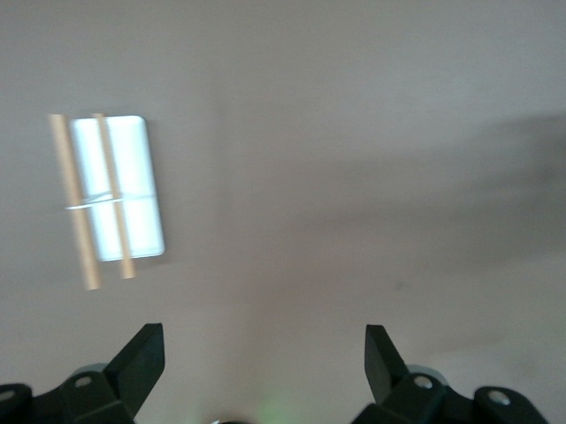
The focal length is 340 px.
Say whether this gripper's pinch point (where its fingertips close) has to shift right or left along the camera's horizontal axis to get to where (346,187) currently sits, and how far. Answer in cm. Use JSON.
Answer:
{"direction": "right", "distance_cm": 12.3}

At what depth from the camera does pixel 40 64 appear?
533mm

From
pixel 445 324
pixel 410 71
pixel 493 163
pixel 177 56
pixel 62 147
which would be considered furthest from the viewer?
pixel 445 324

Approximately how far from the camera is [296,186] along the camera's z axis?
0.629m

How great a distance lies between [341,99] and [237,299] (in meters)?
0.417

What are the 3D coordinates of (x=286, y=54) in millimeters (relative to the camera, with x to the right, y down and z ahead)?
(2, -275, 581)

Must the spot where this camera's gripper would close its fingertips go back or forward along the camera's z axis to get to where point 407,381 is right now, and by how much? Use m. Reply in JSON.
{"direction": "back", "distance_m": 0.058}

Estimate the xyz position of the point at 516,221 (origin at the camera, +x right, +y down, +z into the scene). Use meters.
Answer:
(0.480, 0.011, 0.708)

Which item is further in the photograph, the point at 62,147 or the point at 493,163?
the point at 493,163

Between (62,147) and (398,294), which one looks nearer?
(62,147)

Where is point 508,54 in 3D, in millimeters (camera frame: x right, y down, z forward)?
(418, -303, 636)

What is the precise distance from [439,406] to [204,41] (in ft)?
1.973

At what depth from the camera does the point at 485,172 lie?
2.219ft

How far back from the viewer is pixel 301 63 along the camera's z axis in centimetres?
58.7

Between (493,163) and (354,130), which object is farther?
(493,163)

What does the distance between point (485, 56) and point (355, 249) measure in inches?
17.02

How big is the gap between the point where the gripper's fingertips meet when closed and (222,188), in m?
0.471

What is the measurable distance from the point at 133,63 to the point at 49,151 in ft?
0.659

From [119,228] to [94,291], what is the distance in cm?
19.3

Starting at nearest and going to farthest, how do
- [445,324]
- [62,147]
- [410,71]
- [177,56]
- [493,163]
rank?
[62,147]
[177,56]
[410,71]
[493,163]
[445,324]

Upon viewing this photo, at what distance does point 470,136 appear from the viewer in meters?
0.657

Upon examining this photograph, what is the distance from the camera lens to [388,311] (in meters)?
0.707

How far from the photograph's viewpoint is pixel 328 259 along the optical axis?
0.666 m

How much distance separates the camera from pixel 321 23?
579mm

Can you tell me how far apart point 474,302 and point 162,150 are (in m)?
0.702

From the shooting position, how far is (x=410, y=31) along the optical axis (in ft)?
1.975

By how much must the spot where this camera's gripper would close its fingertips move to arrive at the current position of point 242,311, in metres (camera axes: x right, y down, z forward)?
(-0.073, 0.123, 0.498)
